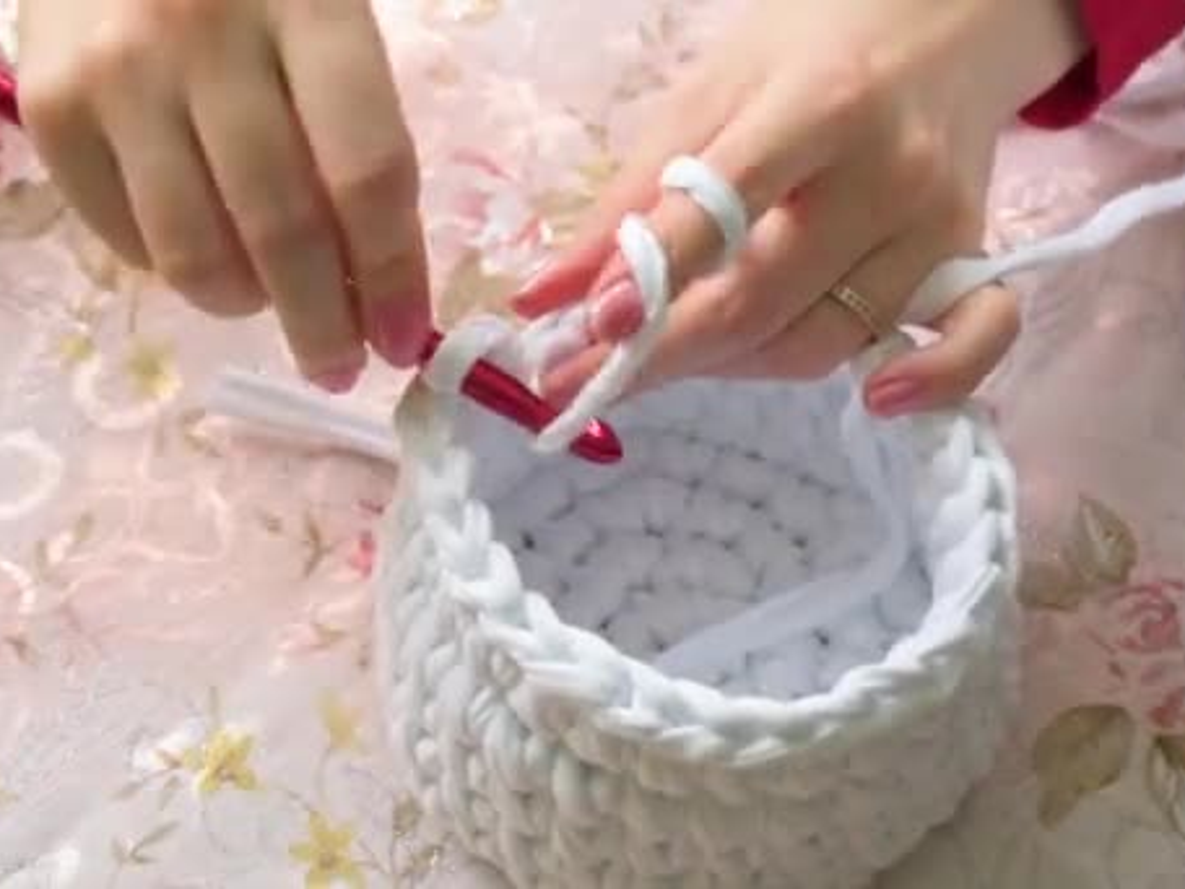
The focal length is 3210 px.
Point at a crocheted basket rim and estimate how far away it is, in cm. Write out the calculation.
Position in the image: (682, 700)
Edge pixels: (380, 580), (973, 664)
Span in pixels = sqrt((973 - 380)^2 + (664 - 580)^2) = 599 px
Real span ≈ 11.2 cm
Depth = focal length * real span / span in pixels = 3210 * 11.2 / 599 = 60.0 cm
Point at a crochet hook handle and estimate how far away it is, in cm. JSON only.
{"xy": [479, 375], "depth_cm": 63.3}
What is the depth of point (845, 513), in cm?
69.3
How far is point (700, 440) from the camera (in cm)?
70.1
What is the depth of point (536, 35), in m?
0.79
